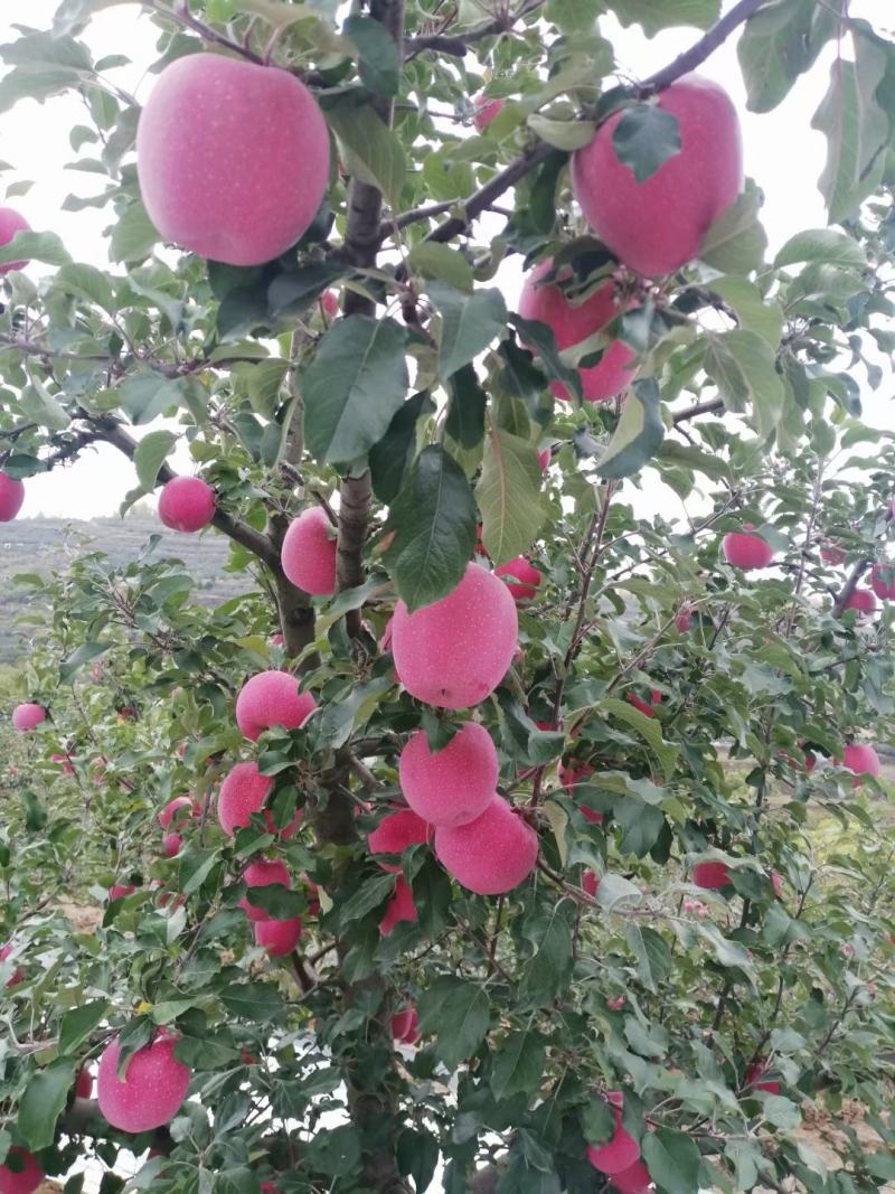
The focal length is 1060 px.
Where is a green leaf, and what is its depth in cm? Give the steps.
Position in the image: (431, 529)
Edges: (418, 608), (442, 448)
Size in the image = sqrt((442 - 418)**2 + (608 - 448)**2) = 162 px
True size ~ 7.8 cm
Depth = focal length * true size / size in the image = 1060 * 7.8 / 162 = 51.0 cm
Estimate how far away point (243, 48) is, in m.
0.465
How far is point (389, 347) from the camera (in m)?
0.466
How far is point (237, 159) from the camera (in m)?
0.457
